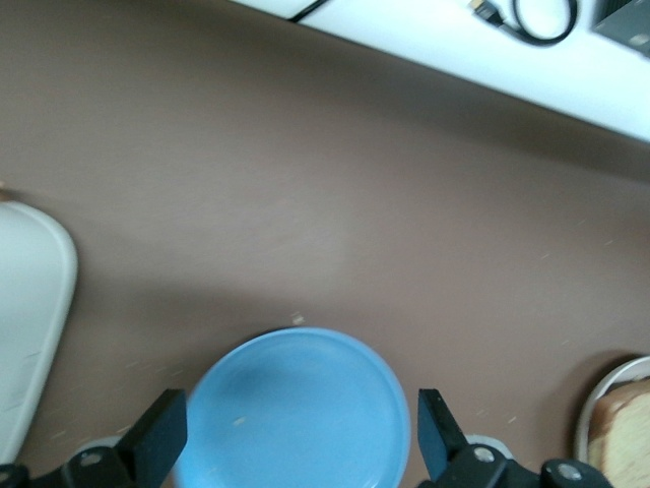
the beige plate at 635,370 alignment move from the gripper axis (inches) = right 13.6 / down 3.7
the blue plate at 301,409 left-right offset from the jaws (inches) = left 0.6
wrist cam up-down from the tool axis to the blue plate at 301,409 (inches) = down 3.9
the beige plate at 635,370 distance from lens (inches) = 16.8
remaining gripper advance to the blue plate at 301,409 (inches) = 7.2
